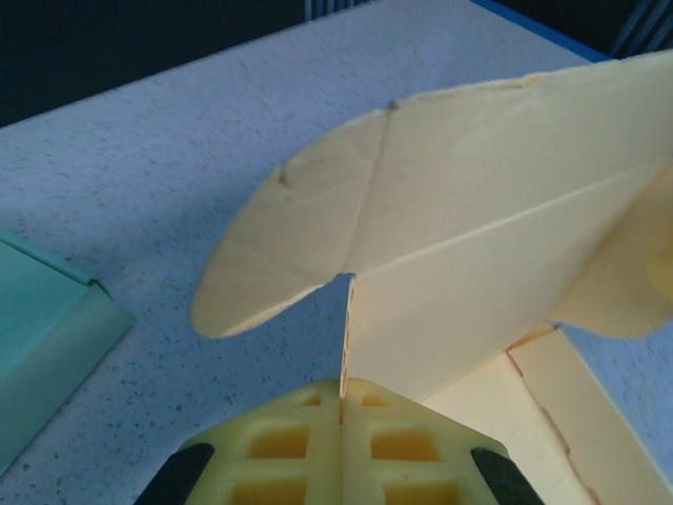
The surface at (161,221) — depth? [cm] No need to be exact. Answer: 31 centimetres
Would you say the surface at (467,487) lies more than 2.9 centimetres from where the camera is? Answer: yes
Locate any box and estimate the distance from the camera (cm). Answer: (473,242), 11 centimetres
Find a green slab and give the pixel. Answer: (42,326)
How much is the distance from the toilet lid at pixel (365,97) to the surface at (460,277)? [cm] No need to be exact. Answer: not found
